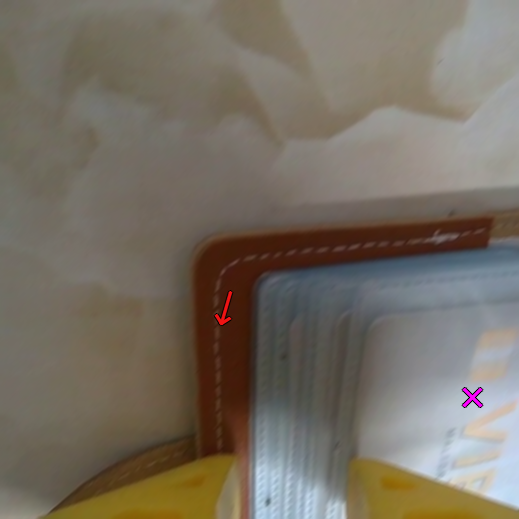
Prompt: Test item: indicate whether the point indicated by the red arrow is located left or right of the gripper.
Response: Left.

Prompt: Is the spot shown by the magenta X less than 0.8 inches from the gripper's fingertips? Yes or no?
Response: No.

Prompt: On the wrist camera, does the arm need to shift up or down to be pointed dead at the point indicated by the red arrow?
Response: Up.

